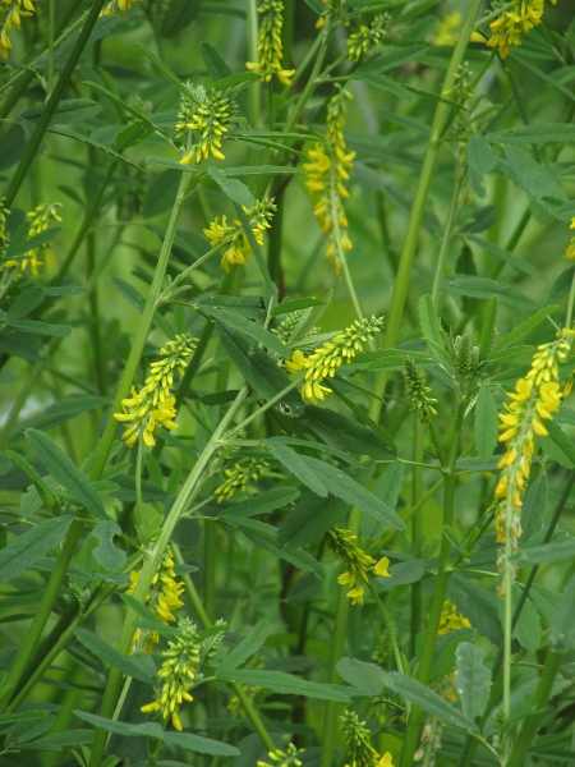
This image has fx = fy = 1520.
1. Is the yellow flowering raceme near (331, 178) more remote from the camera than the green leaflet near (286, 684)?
Yes.
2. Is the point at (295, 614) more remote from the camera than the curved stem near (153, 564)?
Yes.
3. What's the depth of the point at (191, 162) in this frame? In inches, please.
Around 14.0 in.
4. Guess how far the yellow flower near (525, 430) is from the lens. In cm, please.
Around 31.7 cm.
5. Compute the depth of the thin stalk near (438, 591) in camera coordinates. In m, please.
Around 0.356 m.
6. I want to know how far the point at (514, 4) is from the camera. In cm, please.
Around 40.7 cm.
